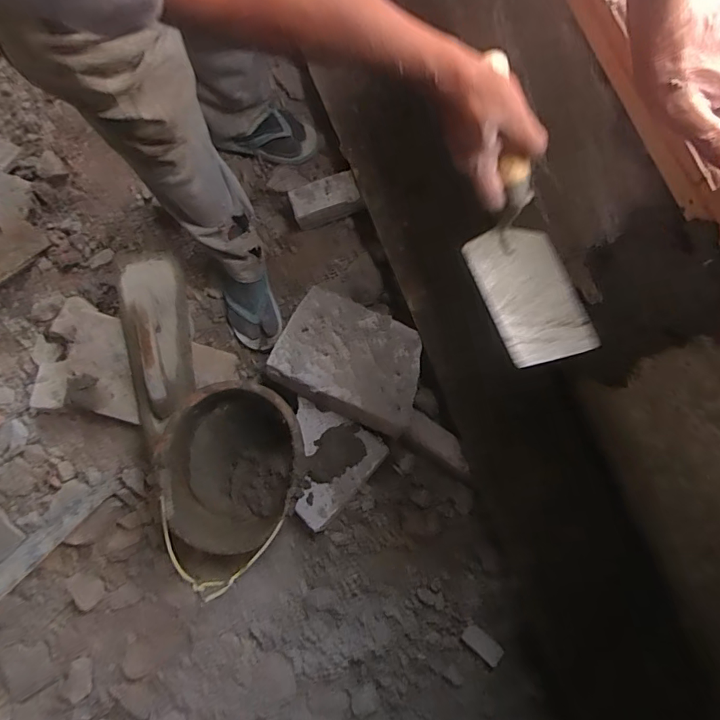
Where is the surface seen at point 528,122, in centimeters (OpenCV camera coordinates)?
(14.3, -20.2, 40.4)

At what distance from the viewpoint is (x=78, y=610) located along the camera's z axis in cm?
90.7

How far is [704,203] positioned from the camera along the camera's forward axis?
392 mm

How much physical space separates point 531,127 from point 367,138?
1.973 feet

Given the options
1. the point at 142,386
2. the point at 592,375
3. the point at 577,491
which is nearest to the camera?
the point at 592,375

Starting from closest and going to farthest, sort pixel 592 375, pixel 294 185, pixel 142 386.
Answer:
pixel 592 375 < pixel 142 386 < pixel 294 185

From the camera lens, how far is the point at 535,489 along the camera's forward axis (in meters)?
0.848

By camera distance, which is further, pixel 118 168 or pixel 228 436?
pixel 118 168

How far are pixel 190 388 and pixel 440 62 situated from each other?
73.6cm

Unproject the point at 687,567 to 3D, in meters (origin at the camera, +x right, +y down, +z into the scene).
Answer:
(0.475, 0.301, 0.687)

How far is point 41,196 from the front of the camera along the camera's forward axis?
108.1cm

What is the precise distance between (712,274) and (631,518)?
1.738 ft

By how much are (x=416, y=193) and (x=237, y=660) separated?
3.080 ft

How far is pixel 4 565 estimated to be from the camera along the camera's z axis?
703 millimetres

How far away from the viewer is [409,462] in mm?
912

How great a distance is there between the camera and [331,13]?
1.155ft

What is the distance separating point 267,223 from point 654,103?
81.3 cm

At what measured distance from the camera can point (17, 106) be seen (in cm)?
111.4

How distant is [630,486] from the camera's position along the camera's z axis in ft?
2.542

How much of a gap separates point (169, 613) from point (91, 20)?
94.6cm

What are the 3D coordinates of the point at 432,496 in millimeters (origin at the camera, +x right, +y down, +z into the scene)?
(134, 253, 878)

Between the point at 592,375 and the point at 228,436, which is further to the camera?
the point at 228,436
